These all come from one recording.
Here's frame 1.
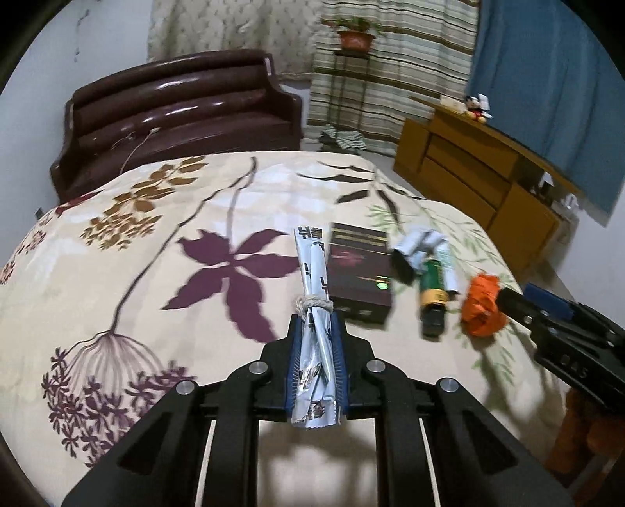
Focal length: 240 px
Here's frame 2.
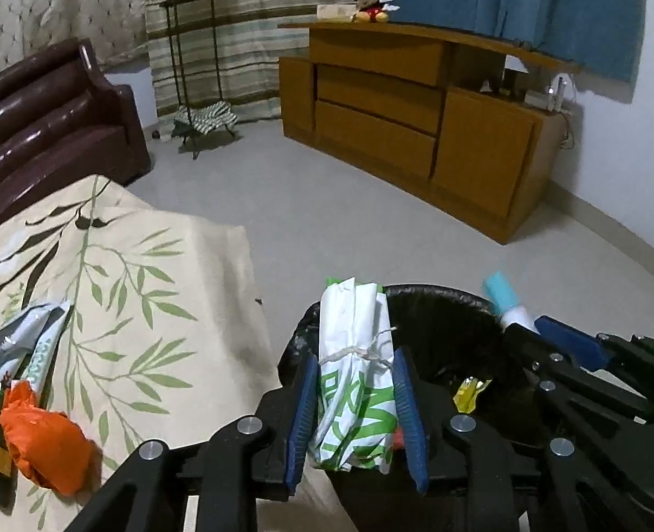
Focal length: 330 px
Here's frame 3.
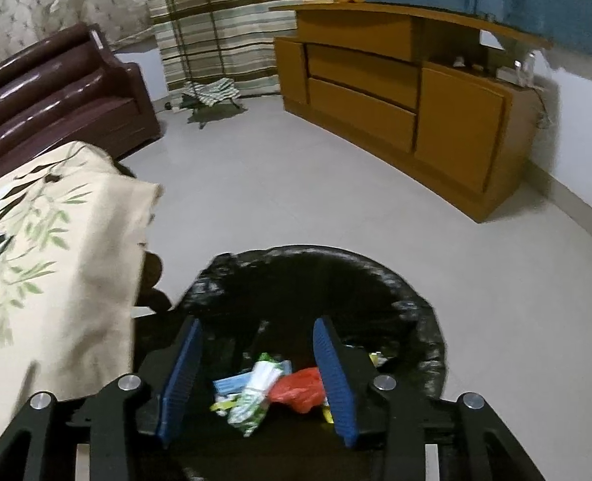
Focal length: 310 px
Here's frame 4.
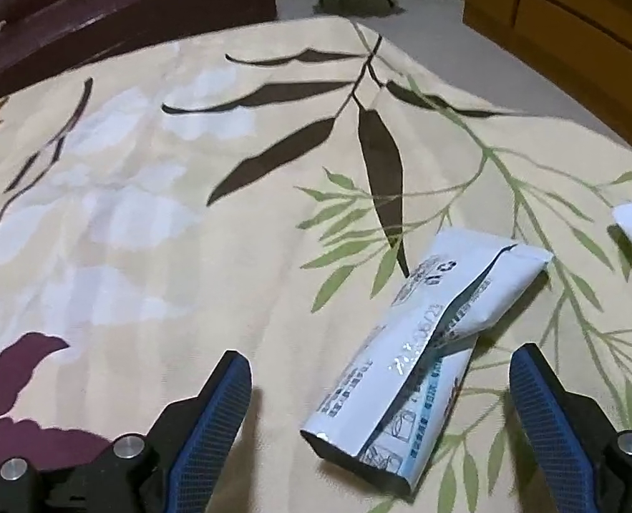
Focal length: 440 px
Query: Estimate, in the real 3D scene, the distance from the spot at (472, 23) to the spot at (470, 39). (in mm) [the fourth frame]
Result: 112
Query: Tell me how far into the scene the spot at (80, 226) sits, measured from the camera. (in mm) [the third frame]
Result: 186
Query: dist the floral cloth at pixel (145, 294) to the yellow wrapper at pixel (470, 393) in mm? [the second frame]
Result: 314
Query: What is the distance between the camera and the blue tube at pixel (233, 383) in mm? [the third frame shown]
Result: 281
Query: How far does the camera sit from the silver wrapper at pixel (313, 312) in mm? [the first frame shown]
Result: 114
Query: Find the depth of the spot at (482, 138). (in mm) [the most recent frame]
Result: 201
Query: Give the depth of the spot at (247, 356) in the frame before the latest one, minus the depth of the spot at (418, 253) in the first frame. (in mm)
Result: 107
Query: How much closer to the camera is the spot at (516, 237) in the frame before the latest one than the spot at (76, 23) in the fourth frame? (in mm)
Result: 224
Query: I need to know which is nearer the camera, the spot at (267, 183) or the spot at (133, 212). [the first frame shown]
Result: spot at (133, 212)
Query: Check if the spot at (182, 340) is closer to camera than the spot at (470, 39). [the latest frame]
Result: yes
